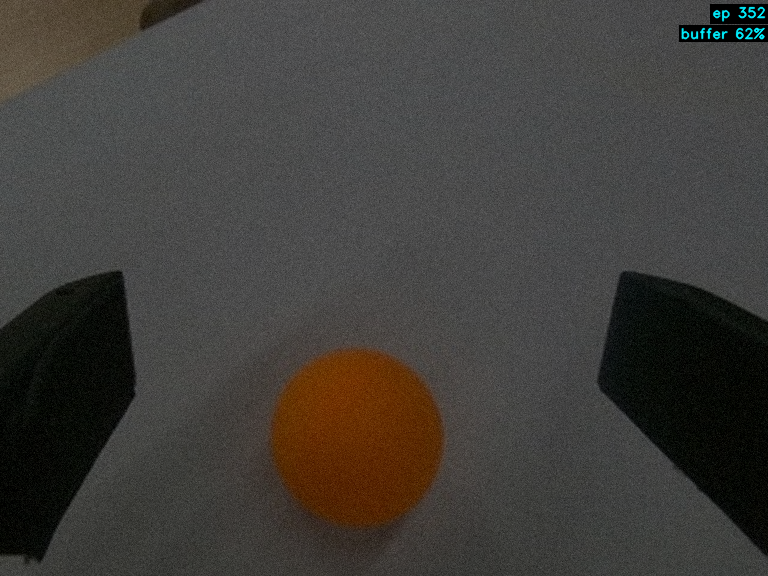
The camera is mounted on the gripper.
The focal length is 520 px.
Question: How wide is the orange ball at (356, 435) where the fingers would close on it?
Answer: about 3.8 cm

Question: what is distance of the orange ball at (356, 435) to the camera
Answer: about 11.0 cm

